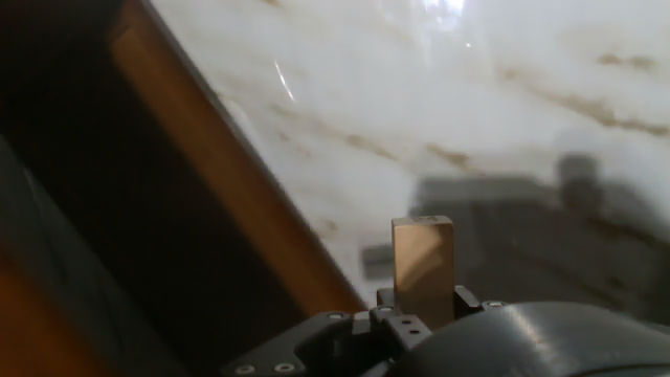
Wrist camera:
What is the distance between the camera and the surface at (186, 308)? 48.5 cm
Which is farther from the spot the photo was taken from, the surface at (574, 98) or the surface at (30, 313)? the surface at (574, 98)
Relative to the camera, is the surface at (111, 351) nearer than the surface at (222, 324)? Answer yes or no. yes
What's the depth of the surface at (548, 175) in this frame? 40.4 cm
